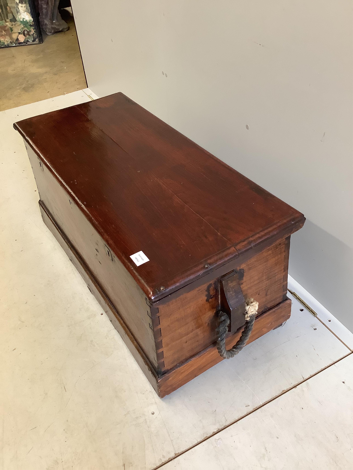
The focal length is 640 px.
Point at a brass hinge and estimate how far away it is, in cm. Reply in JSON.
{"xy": [303, 303], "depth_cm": 172.5}
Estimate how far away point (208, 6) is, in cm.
173.5
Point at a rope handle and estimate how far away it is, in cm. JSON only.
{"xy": [244, 333], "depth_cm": 147.3}
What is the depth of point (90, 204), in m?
1.497
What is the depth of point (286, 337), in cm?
165.1
